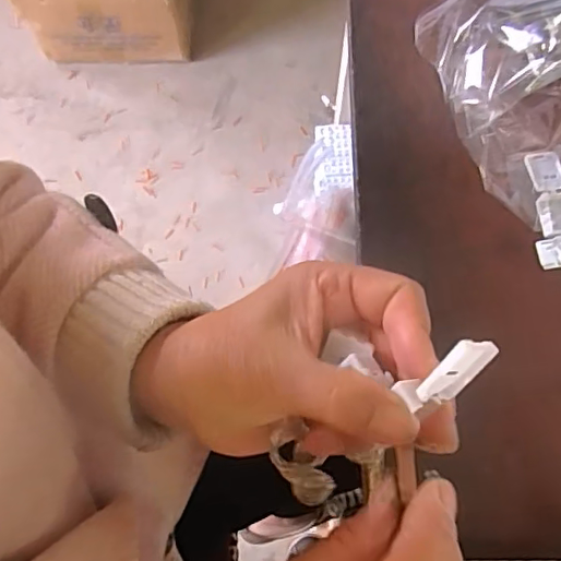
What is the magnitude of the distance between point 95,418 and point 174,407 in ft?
0.18

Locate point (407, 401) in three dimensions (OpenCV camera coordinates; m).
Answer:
(0.046, 0.042, 0.211)

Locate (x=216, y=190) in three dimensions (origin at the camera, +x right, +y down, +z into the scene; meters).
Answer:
(-0.112, -0.166, 1.150)

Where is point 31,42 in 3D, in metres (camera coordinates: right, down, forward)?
(-0.503, -0.488, 1.301)

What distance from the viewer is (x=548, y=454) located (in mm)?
335

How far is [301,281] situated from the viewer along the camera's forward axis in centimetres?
25.1

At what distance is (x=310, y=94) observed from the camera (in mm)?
1180

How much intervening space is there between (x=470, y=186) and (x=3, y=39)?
4.126ft

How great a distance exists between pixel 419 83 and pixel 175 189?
826 millimetres

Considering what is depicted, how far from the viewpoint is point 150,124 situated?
1.20m

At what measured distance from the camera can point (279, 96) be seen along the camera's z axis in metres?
1.19

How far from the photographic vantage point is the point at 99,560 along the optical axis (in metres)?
0.23

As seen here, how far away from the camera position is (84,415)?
0.949ft

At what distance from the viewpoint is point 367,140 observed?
15.06 inches

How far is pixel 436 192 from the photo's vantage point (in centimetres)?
37.1
